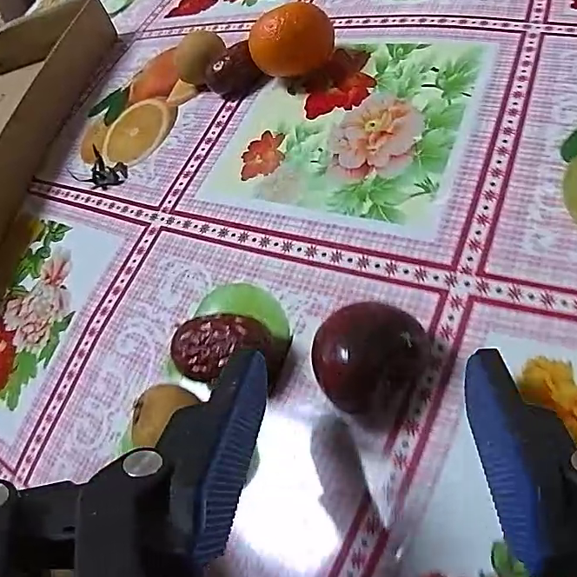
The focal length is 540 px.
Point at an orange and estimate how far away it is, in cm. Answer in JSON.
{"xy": [293, 38], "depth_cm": 20.4}
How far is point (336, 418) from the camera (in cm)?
13.7
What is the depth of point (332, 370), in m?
0.13
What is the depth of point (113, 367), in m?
0.17
